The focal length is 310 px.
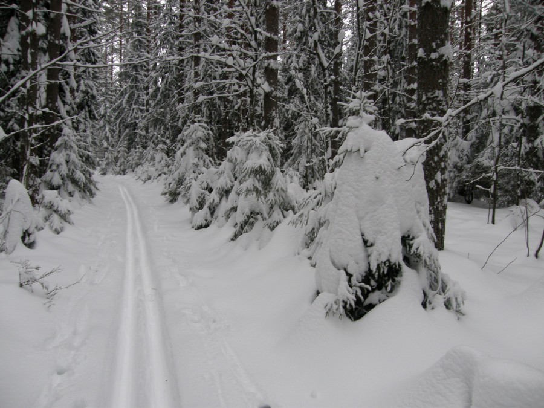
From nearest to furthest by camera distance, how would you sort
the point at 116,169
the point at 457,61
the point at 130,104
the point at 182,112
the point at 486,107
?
the point at 457,61
the point at 486,107
the point at 182,112
the point at 130,104
the point at 116,169

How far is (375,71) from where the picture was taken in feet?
39.4

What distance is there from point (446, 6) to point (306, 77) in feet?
35.7

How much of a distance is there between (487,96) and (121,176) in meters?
39.7

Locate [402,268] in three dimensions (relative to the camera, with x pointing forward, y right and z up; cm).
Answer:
(372, 156, -76)

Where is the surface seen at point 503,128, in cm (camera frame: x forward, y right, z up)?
(1289, 955, 311)

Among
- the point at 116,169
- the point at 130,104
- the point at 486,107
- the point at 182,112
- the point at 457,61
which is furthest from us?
the point at 116,169

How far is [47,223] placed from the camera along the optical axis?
9094mm

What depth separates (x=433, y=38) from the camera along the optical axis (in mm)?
4945

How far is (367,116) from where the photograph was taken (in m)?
3.96

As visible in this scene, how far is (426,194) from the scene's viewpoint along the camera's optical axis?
13.2 ft

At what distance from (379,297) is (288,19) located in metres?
17.8

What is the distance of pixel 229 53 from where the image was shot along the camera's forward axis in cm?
973

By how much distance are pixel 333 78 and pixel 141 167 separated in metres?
25.0

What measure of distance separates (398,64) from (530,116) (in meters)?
6.66

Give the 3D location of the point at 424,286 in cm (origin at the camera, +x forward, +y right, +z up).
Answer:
(382, 186, -101)

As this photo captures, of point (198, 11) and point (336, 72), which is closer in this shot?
point (336, 72)

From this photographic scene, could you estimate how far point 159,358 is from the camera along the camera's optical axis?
3.79 m

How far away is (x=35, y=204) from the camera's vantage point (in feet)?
32.2

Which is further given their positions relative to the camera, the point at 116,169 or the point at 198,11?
the point at 116,169

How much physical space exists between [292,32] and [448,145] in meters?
13.5

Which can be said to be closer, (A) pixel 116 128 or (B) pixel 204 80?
(B) pixel 204 80

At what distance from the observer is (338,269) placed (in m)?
3.82
